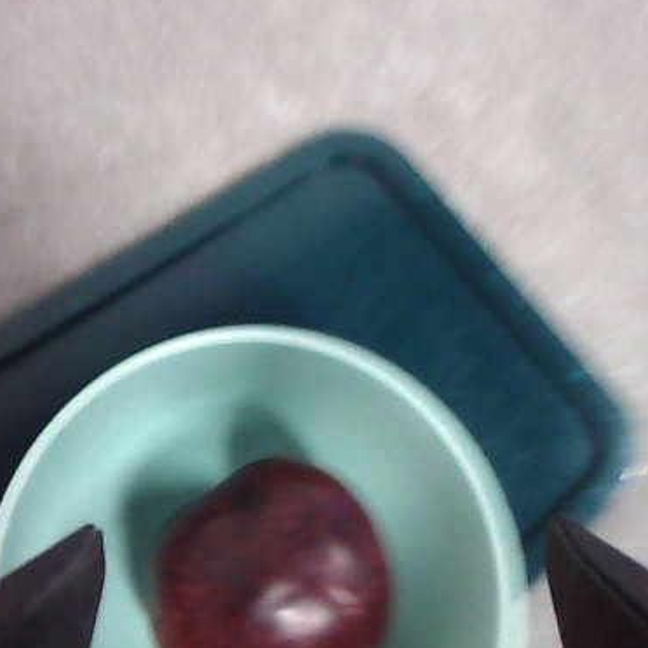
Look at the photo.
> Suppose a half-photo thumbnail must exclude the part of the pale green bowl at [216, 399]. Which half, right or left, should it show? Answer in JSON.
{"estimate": "right"}
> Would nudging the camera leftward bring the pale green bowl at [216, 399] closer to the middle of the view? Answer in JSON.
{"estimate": "yes"}
